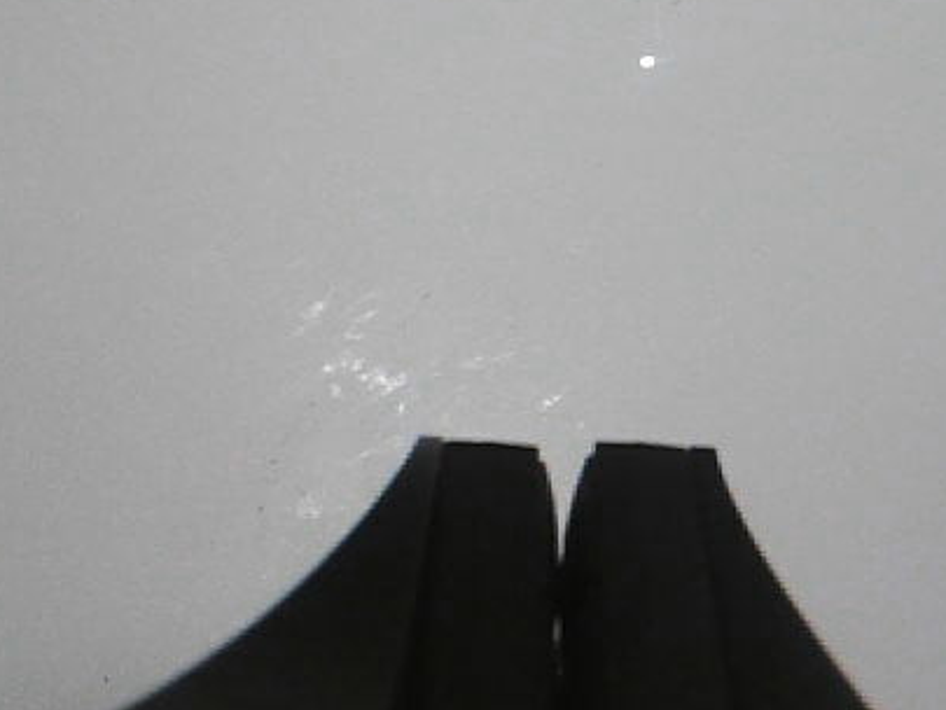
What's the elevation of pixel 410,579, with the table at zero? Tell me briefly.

Measured up from the table, pixel 410,579 is at 29.3 cm.

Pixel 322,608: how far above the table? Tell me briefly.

Pixel 322,608 is 29.7 cm above the table.

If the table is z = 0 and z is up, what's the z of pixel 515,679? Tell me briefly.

Pixel 515,679 is 29.5 cm above the table.

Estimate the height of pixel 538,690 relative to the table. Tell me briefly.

Pixel 538,690 is 29.6 cm above the table.

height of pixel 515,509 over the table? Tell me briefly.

Measured up from the table, pixel 515,509 is at 28.4 cm.

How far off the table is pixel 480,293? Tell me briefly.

Pixel 480,293 is 0.0 cm above the table.

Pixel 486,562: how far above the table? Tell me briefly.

Measured up from the table, pixel 486,562 is at 28.9 cm.

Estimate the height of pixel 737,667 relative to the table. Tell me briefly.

Measured up from the table, pixel 737,667 is at 29.4 cm.

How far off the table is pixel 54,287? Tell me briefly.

Pixel 54,287 is 0.0 cm above the table.

